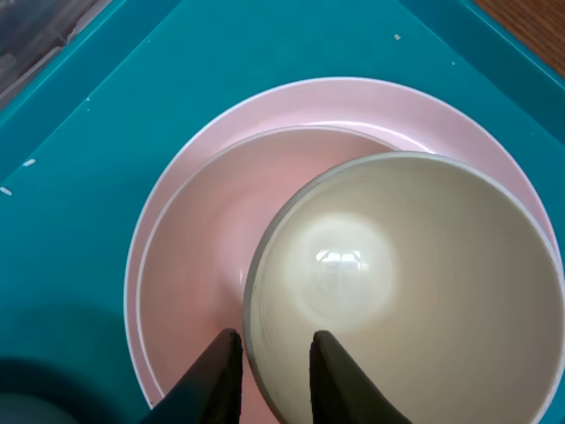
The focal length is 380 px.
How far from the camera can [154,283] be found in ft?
0.53

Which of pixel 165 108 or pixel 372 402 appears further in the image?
pixel 165 108

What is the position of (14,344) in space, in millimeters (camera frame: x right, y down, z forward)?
(-124, 61, 173)

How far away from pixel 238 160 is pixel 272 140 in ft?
0.06

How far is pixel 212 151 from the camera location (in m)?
0.17

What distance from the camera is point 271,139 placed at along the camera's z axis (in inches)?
6.69

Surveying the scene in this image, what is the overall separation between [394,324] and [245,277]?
0.237 ft

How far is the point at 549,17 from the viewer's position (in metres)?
0.20

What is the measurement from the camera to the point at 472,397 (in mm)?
102

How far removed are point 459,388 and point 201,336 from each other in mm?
105

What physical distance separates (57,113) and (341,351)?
0.569ft

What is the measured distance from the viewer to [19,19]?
165mm

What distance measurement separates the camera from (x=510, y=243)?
0.10m

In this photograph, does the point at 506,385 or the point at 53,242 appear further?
the point at 53,242

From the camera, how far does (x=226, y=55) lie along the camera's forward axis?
0.19 metres

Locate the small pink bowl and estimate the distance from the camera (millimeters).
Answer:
[195, 236], 169 millimeters

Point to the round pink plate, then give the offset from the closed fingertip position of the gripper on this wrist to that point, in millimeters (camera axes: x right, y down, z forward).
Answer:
(313, 95), offset (16, -86, 75)

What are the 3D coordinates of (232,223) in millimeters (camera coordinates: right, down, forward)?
(-23, 5, 176)

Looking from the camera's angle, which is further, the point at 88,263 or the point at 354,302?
the point at 88,263

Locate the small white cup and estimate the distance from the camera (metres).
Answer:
(407,283), 0.134 metres
